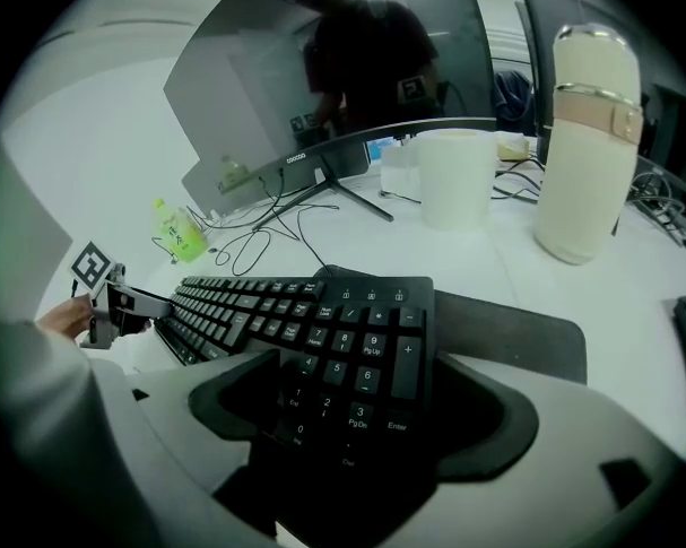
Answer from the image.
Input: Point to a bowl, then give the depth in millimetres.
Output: bowl not visible
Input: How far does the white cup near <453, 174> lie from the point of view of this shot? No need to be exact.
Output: 127 mm
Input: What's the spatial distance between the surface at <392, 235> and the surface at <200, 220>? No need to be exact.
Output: 926 mm
